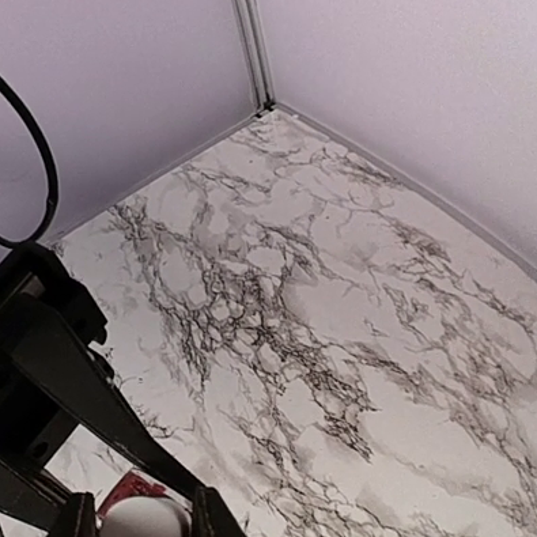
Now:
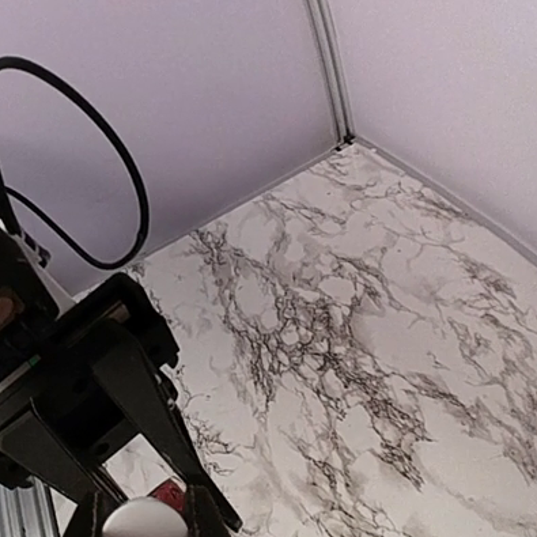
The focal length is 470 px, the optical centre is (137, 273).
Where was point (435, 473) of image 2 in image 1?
[383, 443]
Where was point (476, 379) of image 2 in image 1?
[416, 345]
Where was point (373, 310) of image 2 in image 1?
[305, 280]
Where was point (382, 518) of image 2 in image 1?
[334, 492]
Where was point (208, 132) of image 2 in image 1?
[123, 103]
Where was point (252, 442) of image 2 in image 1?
[191, 424]
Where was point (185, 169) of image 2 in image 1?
[100, 142]
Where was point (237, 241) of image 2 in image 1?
[158, 214]
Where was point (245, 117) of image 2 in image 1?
[161, 86]
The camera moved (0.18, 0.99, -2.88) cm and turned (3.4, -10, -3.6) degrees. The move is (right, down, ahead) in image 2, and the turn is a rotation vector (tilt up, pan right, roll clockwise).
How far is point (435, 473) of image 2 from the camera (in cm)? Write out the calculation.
Same point in image 1: (383, 443)
Lens distortion: too large to triangulate
Depth ≈ 37.9 cm
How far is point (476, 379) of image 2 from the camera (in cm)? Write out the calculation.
Same point in image 1: (416, 345)
Lens distortion: too large to triangulate
Depth ≈ 42.1 cm
